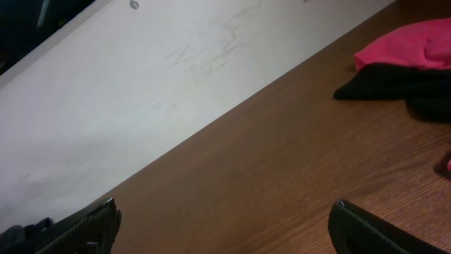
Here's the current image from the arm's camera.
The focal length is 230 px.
finger alignment to the red T-shirt located at column 409, row 42 = right 11.3 inches and up 1.7 inches
TCP to the red T-shirt located at column 409, row 42 along tool axis = 12.1 inches
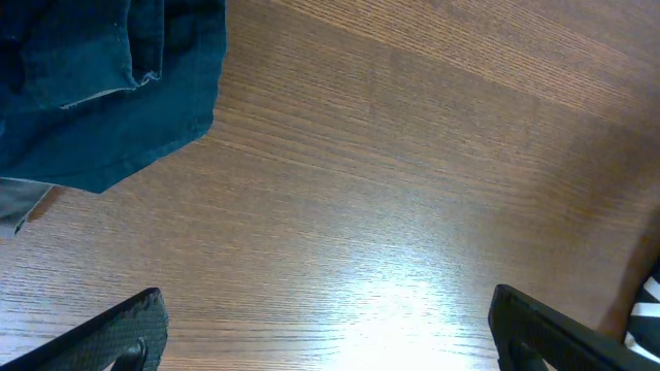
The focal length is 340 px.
finger alignment to the dark blue garment located at column 104, row 83 = left 3.3 inches and up 2.1 inches
TCP to the dark blue garment located at column 104, row 83 along tool axis = 2.2 inches
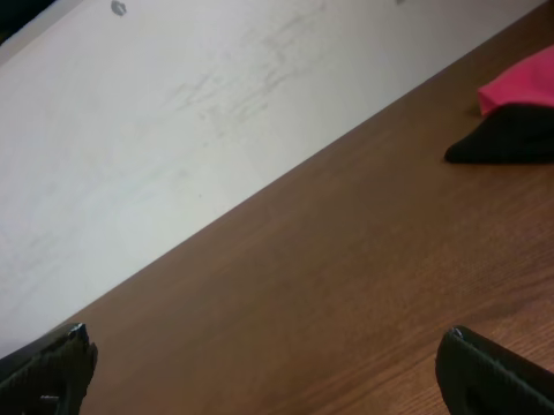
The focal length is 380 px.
TCP to the black garment located at column 545, row 136 along tool axis = 10.2 inches
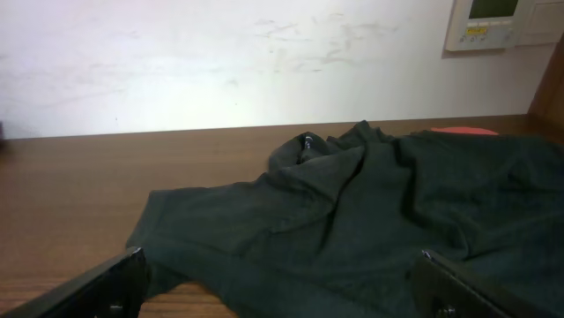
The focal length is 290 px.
TCP to the dark fabric located at column 352, row 222 along tool axis = 8.4 inches
